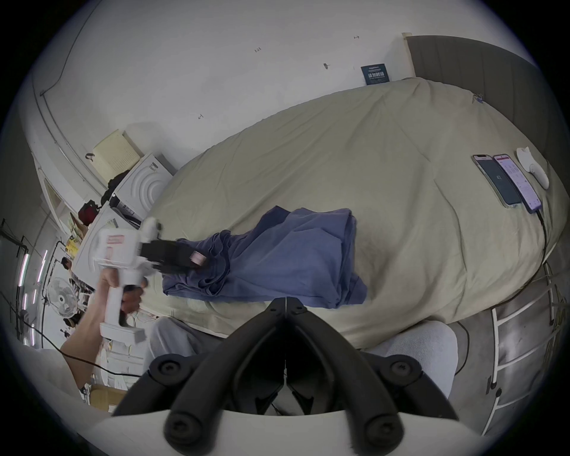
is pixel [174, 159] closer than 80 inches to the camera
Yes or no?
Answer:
Yes
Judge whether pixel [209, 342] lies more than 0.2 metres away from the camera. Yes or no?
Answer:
Yes
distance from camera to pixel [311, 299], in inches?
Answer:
7.8 inches
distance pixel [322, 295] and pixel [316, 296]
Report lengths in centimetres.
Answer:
0.9 centimetres
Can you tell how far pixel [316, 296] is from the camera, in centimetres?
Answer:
19.6 centimetres
